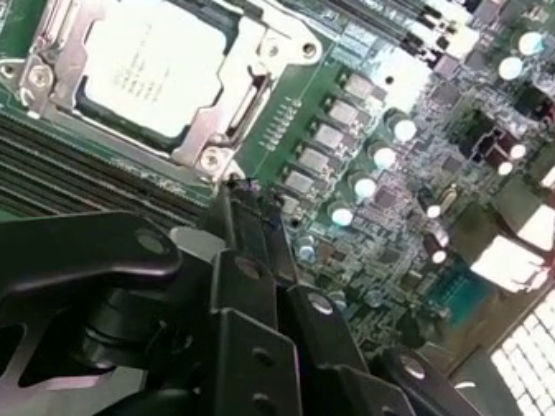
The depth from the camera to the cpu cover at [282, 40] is 23.5 centimetres.
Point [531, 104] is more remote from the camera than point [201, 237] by 11.3 centimetres.
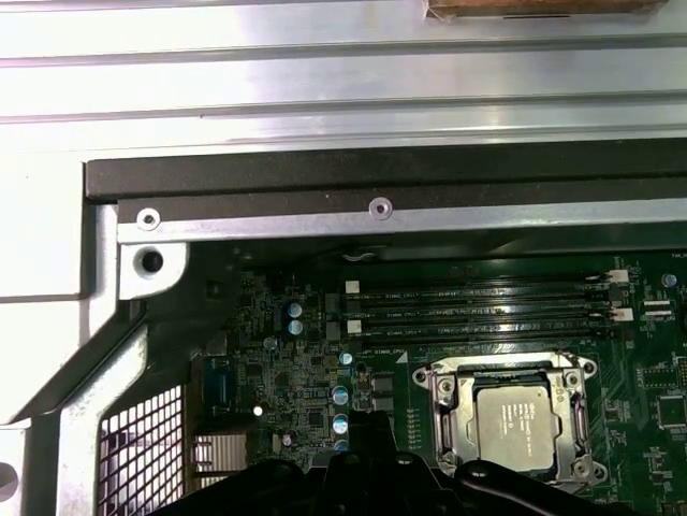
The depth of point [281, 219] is 9.1 centimetres.
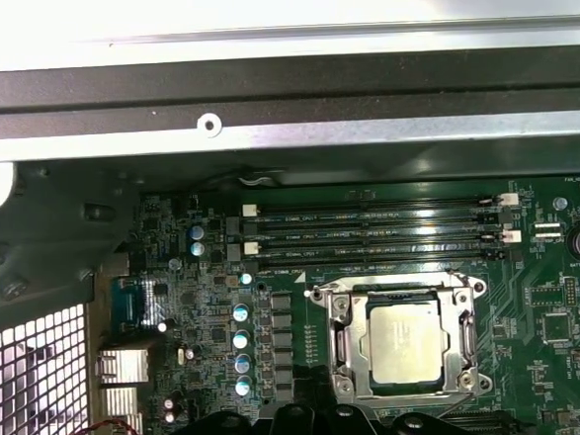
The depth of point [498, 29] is 26.0 centimetres.
